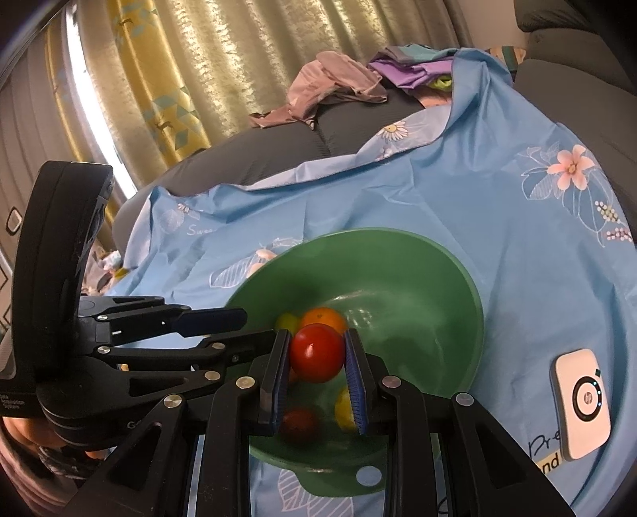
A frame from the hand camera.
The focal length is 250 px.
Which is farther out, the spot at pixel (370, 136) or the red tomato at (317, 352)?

the spot at pixel (370, 136)

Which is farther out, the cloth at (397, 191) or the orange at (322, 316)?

the cloth

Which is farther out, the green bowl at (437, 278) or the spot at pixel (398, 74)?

the spot at pixel (398, 74)

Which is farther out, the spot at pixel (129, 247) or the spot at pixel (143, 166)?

the spot at pixel (143, 166)

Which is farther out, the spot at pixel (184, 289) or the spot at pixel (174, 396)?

the spot at pixel (184, 289)

